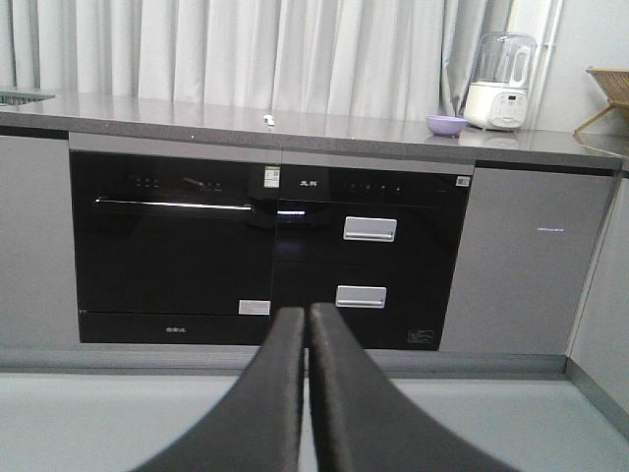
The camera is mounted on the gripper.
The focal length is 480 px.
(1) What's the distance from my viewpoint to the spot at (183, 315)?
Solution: about 1549 mm
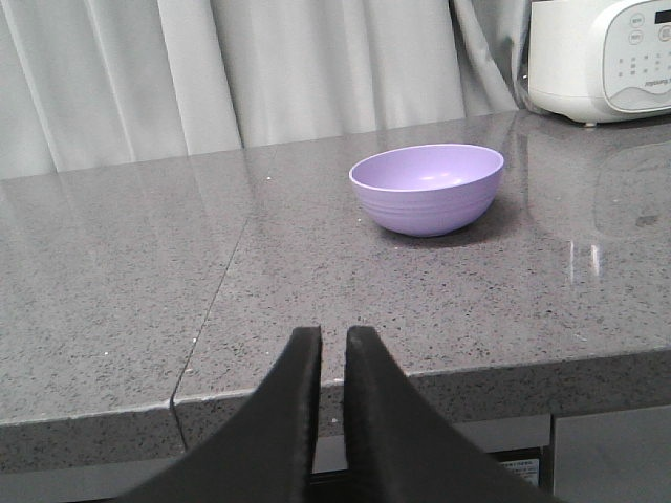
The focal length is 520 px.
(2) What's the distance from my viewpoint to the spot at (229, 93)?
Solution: about 854 mm
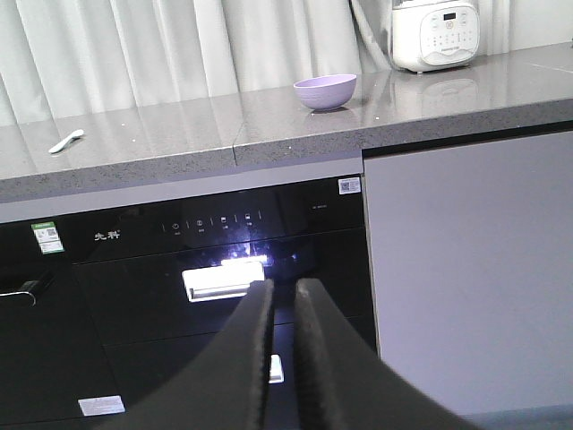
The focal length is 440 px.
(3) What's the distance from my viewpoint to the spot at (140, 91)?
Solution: about 1375 mm
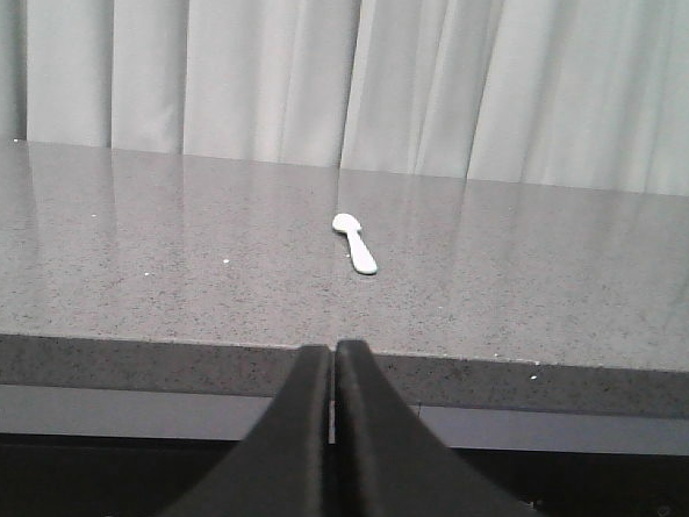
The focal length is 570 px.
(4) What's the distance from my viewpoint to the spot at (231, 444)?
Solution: about 440 mm
